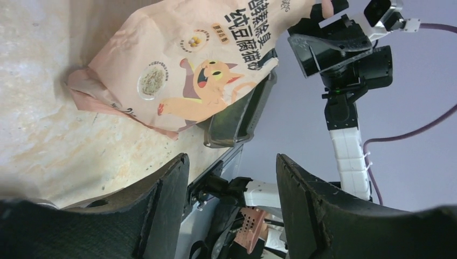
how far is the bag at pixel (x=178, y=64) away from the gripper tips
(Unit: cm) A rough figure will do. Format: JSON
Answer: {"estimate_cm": 21}
